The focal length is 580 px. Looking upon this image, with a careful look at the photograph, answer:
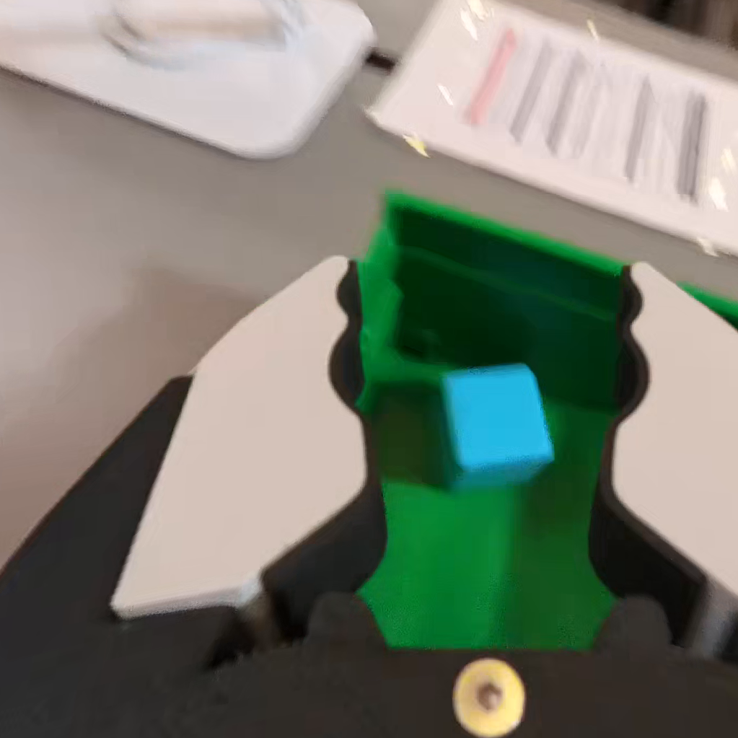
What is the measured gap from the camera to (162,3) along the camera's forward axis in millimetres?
396

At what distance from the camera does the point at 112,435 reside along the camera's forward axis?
292 mm

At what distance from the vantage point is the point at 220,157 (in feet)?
1.182

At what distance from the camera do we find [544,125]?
37.7cm

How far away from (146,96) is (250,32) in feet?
0.270

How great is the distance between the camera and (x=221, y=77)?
0.382 m

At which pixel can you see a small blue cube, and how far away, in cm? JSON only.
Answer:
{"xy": [493, 425], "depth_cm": 24.3}

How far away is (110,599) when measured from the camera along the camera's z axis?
72 millimetres

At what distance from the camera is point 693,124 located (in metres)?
0.382

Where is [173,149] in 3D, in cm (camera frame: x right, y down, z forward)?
(-11.0, -13.4, 36.1)

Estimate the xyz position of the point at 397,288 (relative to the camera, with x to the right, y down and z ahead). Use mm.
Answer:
(15, -38, 259)

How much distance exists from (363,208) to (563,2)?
0.949 feet

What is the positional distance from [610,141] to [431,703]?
40.9 cm

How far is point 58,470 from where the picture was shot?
28.7 cm
